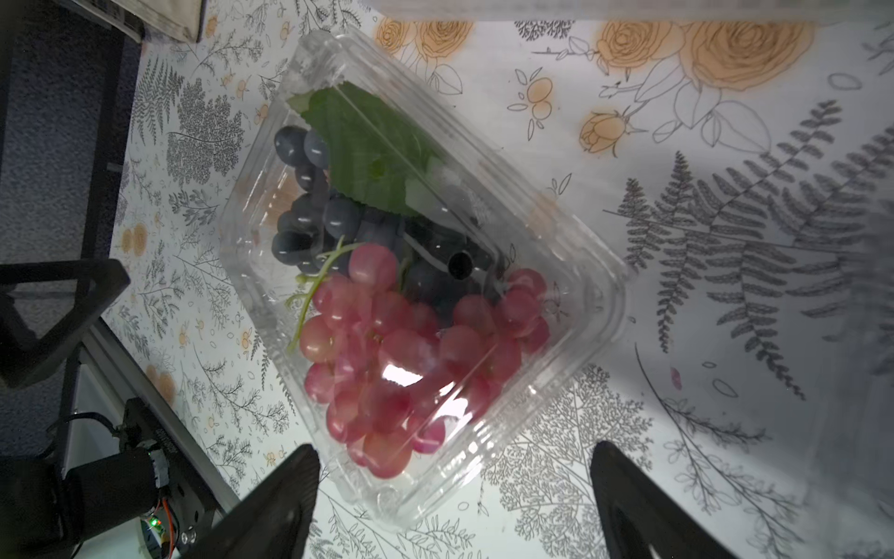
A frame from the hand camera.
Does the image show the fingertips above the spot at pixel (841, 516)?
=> Yes.
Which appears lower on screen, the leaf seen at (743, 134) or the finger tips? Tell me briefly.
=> In the picture, the finger tips appear lower than the leaf seen at (743, 134).
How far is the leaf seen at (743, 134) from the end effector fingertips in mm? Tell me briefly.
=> Distance is 157 millimetres.
